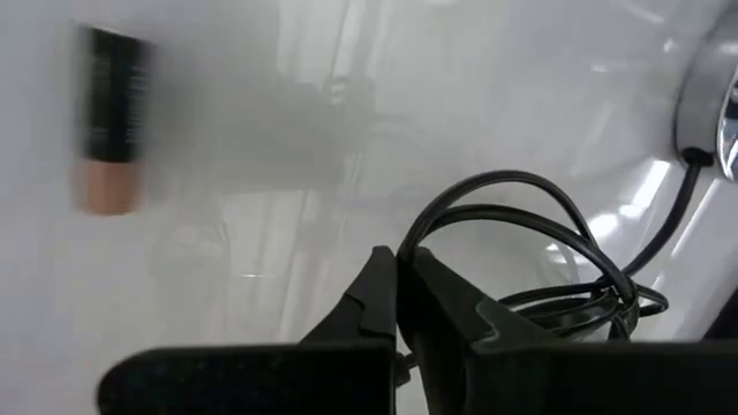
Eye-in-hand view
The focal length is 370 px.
Which is nearer in depth, pixel [539, 111] or pixel [144, 299]?
Pixel [144, 299]

What is the distance between the camera and pixel [334, 239] (cm)? No need to be exact.
15 centimetres

Need the closer of pixel [557, 158] and pixel [279, 266] to the camera.
Pixel [279, 266]

Range to pixel [374, 179] (cm)? No need to be exact.
15 centimetres

Say the depth of pixel [193, 180]. In cm, please. No need to be exact.
13 centimetres

